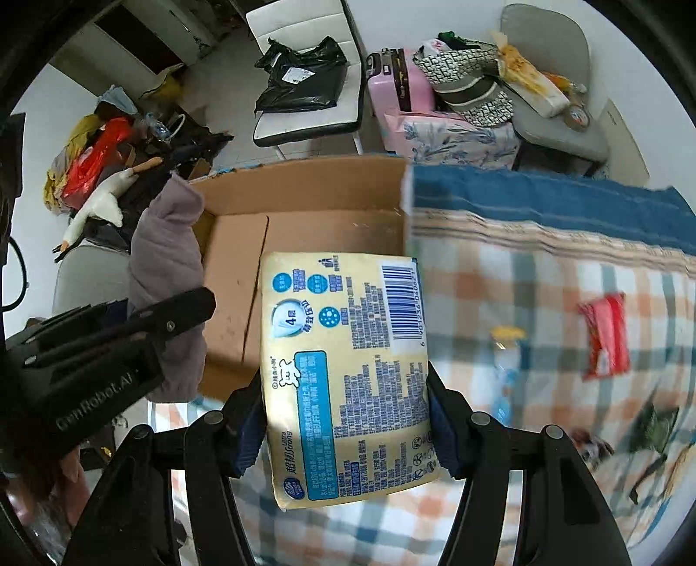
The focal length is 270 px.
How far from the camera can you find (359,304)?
9.8cm

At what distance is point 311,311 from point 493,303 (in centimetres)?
12.6

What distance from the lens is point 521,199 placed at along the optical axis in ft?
0.534

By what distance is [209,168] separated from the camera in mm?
1465

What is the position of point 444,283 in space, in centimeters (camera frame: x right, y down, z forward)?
(6.5, -0.8, 16.9)

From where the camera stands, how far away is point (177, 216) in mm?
122

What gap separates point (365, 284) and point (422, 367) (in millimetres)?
38

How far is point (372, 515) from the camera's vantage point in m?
0.145

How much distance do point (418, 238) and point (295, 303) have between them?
0.387 feet

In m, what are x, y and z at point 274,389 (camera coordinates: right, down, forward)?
(-0.024, 0.032, 0.085)

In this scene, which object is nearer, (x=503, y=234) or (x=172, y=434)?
(x=172, y=434)

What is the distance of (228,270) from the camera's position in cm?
22.8

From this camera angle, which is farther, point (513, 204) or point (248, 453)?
point (513, 204)

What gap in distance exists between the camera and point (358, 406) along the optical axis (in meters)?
0.089

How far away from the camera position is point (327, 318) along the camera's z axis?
0.309 feet

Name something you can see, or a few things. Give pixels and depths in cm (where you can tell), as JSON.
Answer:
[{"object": "red snack packet", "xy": [607, 335]}, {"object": "green packet", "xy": [656, 427]}, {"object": "yellow tissue pack", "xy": [343, 370], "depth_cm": 9.1}, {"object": "checked cloth", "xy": [543, 304], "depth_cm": 14.5}, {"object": "blue-and-gold packet", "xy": [506, 356], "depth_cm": 14.7}]

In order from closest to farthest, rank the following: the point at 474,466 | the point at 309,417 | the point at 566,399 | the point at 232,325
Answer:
the point at 474,466
the point at 309,417
the point at 566,399
the point at 232,325

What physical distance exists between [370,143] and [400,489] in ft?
4.144
